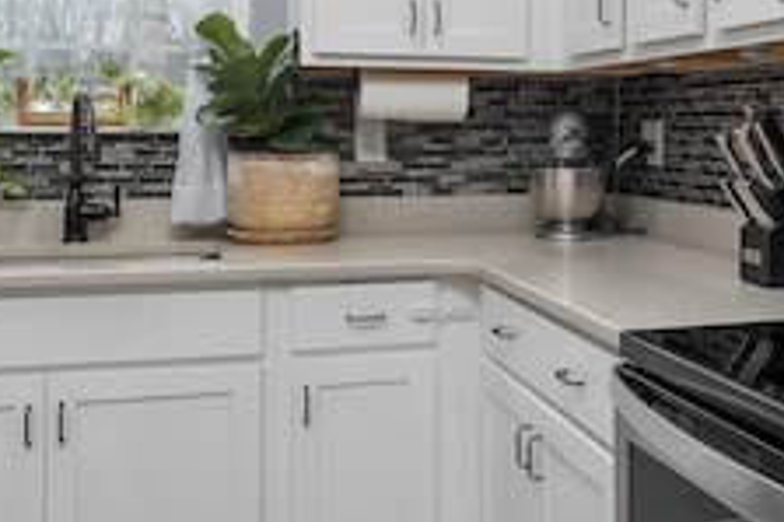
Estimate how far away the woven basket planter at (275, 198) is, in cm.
270.3
